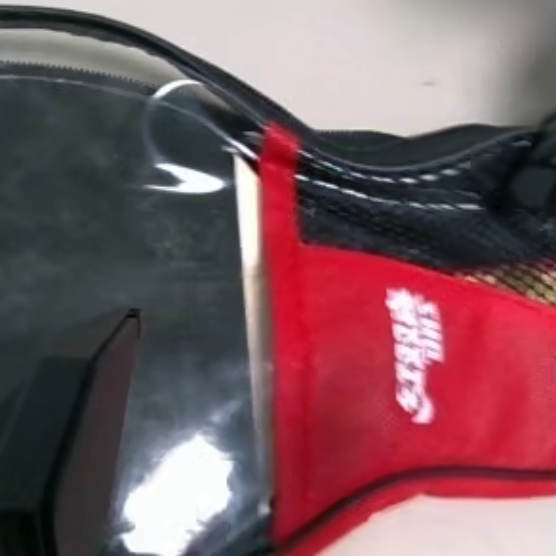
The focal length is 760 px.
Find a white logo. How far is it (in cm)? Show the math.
Position in the image: (412, 313)
Edge pixels: (412, 293), (425, 424)
Apparent size = √((425 − 412)² + (424 − 293)²) = 132 px
Real size ≈ 4.1 cm
Distance = focal length × real size ÷ apparent size = 760 × 4.1 ÷ 132 = 23.6 cm
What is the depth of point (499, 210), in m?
0.268
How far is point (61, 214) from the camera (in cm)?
22.2
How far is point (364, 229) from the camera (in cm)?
25.2
